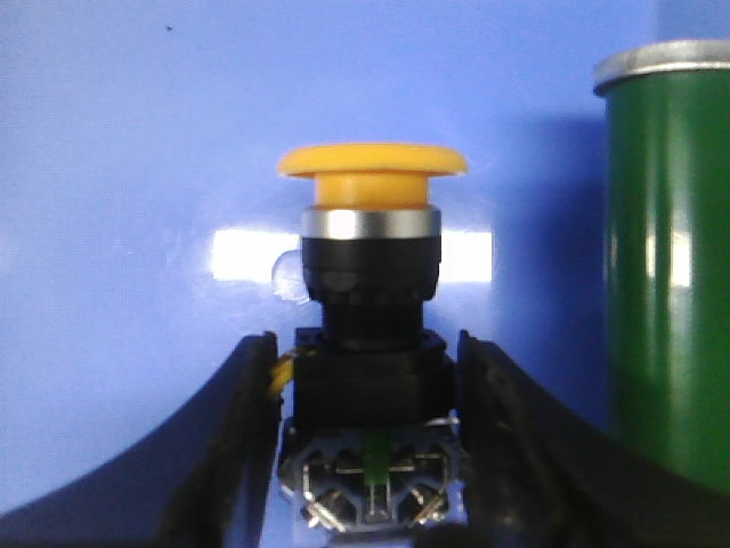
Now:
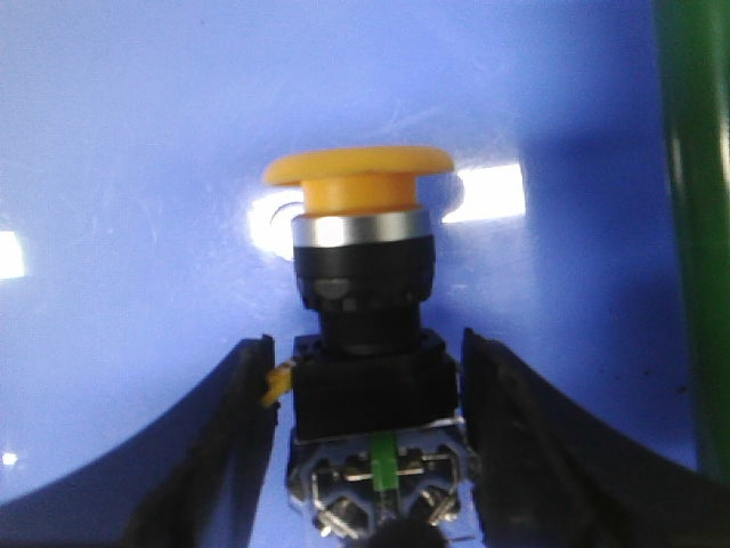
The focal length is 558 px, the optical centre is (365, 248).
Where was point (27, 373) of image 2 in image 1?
[28, 379]
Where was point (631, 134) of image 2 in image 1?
[584, 221]
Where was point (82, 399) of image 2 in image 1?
[77, 408]
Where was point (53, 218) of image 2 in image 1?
[73, 239]
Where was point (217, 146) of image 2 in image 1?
[232, 192]
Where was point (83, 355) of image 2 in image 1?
[84, 367]
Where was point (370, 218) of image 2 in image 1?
moved
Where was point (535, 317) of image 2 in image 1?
hidden
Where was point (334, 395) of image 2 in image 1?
moved
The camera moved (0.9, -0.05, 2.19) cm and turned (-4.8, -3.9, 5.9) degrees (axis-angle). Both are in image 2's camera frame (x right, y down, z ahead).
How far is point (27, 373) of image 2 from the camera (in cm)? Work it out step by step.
Same point in image 1: (28, 379)
Lens distortion: small
With the camera's turn undone = (28, 379) rotated by (4.8, 3.9, -5.9) degrees = (95, 357)
Parallax in x = 95 - 27 = 68 px
Pixels from centre = 95 - 365 = -270 px
Depth = (focal length · move right - pixels from centre · move ahead) / parallax = (558 · 0.9 - (-270) · 2.19) / 68 = (502.2 - (-591.3)) / 68 = 1093.5 / 68 = 16.1 cm
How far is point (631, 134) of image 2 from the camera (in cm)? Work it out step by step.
Same point in image 1: (584, 221)
Lens distortion: small
With the camera's turn undone = (584, 221) rotated by (4.8, 3.9, -5.9) degrees = (625, 147)
Parallax in y = 147 - 134 = 13 px
Pixels from centre = 147 - 248 = -101 px
Depth = (focal length · move down - pixels from centre · move ahead) / parallax = (558 · (-0.05) - (-101) · 2.19) / 13 = (-27.9 - (-221.19)) / 13 = 193.29 / 13 = 14.9 cm
